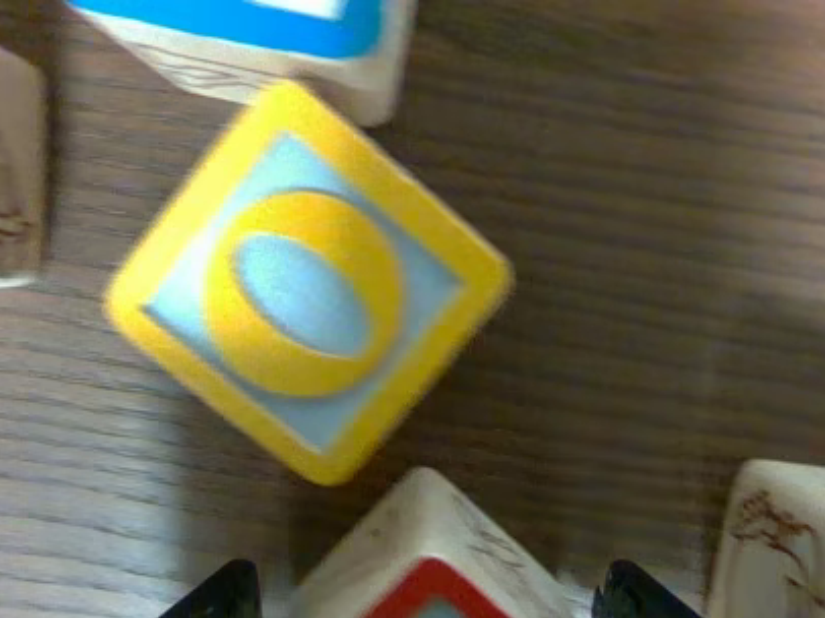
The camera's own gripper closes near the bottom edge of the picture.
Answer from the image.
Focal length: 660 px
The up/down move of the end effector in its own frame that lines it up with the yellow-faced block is 2 inches up.
